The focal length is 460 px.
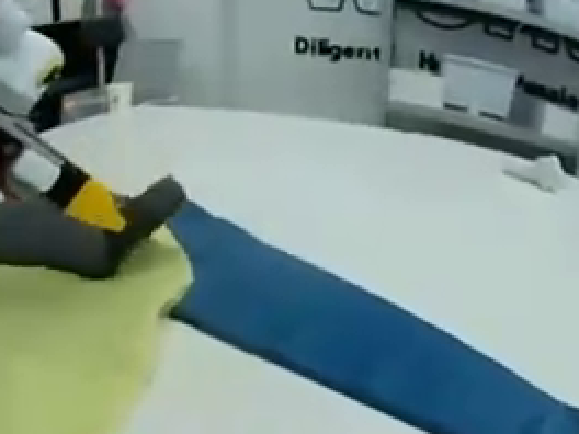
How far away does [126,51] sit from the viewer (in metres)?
2.499

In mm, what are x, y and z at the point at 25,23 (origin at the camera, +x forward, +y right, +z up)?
(274, -175, 150)

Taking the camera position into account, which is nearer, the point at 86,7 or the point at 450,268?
the point at 450,268

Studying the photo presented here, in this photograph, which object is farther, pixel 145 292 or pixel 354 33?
pixel 354 33

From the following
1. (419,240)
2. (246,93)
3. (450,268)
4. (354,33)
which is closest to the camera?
(450,268)

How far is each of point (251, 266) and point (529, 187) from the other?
0.664 m

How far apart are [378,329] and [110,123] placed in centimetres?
90.1

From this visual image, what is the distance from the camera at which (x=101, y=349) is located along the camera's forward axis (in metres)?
0.279

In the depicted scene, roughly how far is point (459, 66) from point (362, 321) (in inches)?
85.68

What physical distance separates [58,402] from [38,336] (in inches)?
2.94

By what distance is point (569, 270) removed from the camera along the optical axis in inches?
19.35

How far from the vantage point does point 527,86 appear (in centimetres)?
241.5

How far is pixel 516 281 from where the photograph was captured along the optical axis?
1.451 ft

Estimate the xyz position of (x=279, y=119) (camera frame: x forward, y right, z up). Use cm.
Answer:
(113.4, -1.7, 24.0)

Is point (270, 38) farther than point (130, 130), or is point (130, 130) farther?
point (270, 38)

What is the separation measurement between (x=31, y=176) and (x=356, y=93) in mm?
2599

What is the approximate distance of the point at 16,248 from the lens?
15.51 inches

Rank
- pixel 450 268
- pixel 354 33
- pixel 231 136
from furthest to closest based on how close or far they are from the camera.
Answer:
pixel 354 33
pixel 231 136
pixel 450 268

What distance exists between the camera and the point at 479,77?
216.5 centimetres

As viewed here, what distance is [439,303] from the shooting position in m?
0.384

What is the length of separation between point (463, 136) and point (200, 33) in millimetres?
1578

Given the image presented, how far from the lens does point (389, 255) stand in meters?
0.460

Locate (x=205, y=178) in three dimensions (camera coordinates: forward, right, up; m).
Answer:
(0.644, -0.116, 0.054)
